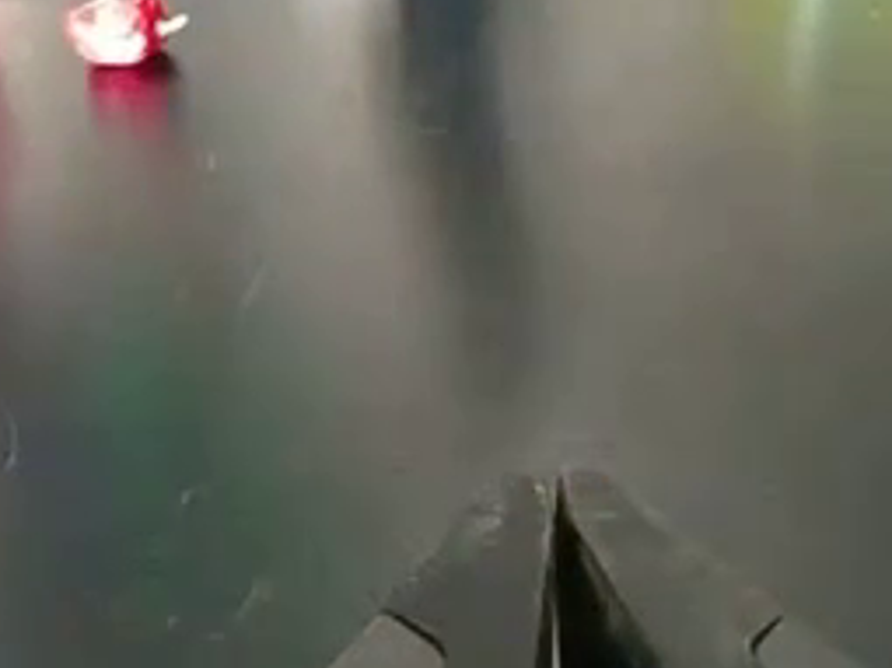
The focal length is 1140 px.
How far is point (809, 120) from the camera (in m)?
0.353
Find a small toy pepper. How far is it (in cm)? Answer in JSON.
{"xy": [117, 26], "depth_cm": 42.2}
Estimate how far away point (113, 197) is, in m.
0.355
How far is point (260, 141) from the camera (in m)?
0.375
